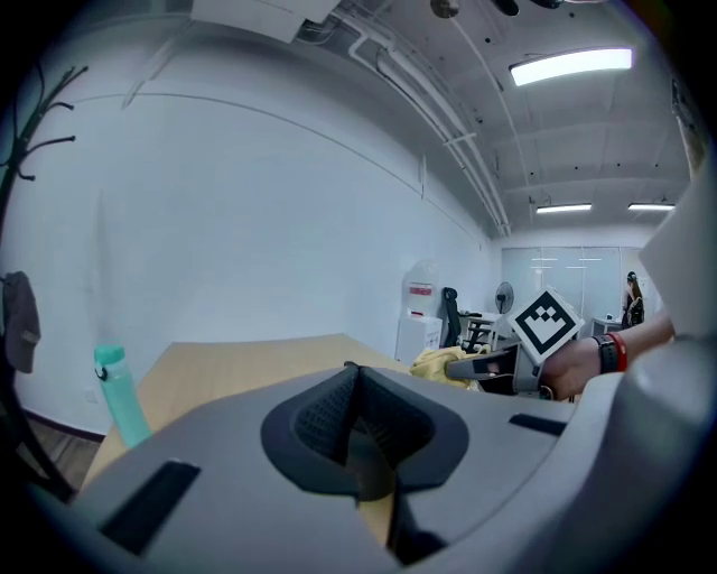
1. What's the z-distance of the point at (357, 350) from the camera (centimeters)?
90.7
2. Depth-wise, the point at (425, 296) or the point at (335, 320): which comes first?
point at (335, 320)
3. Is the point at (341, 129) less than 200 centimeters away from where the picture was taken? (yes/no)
yes
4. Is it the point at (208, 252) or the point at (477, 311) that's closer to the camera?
point at (208, 252)
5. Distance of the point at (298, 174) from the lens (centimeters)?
100.9
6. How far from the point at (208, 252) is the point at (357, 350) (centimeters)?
98.0
